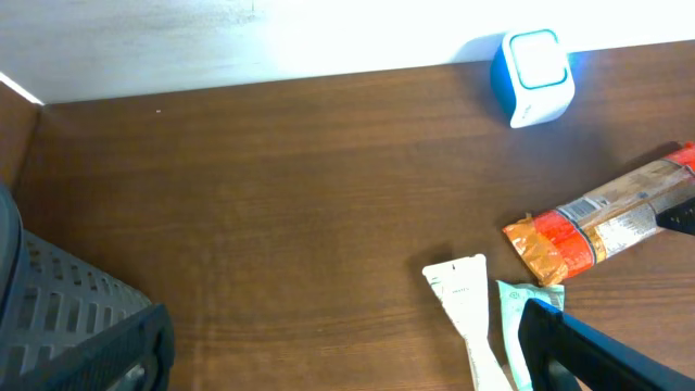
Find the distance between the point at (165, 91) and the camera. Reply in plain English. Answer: The depth is 61.9 cm.
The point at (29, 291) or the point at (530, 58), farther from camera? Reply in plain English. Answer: Looks like the point at (530, 58).
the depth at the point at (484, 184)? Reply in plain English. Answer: Looks like 51.8 cm.
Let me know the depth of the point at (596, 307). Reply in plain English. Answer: 44.1 cm or so.
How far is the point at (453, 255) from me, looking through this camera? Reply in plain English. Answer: Estimated at 47.7 cm.
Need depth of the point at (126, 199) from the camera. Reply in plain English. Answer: The depth is 53.6 cm.
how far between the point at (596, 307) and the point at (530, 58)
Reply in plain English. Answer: Approximately 35.2 cm.
